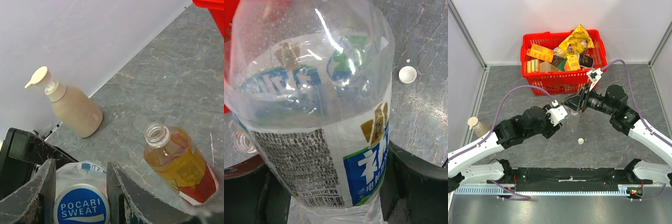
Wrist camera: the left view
- depth of the amber bottle near [179, 165]
Measure in centimetres.
- about 33.7 cm
- How wide should I open the fingers to get around the amber bottle near [179, 165]? Measure in centimetres.
- about 6.0 cm
